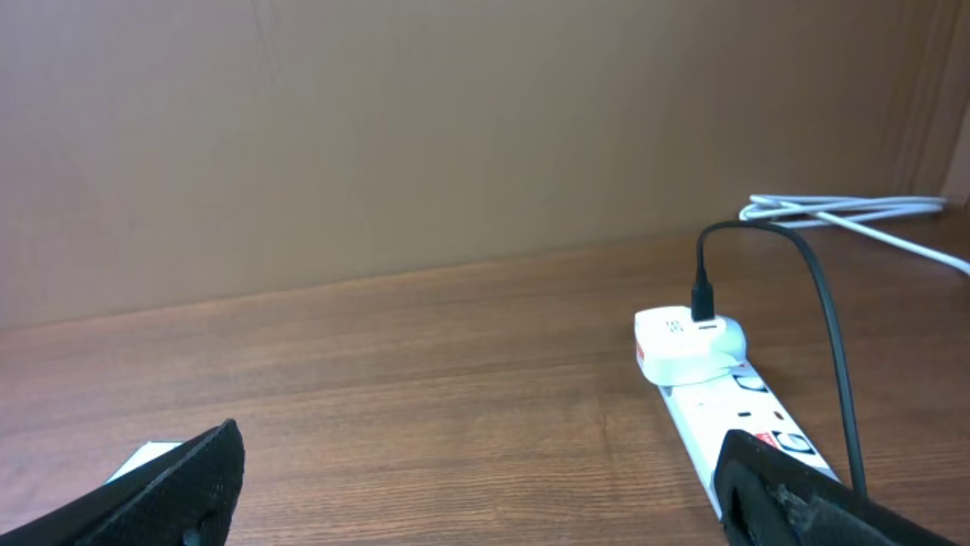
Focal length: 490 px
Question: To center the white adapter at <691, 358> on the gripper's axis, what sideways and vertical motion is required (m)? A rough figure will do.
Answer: Right: 0.14m, down: 0.11m.

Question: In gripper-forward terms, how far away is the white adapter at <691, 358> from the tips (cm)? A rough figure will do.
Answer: About 20cm.

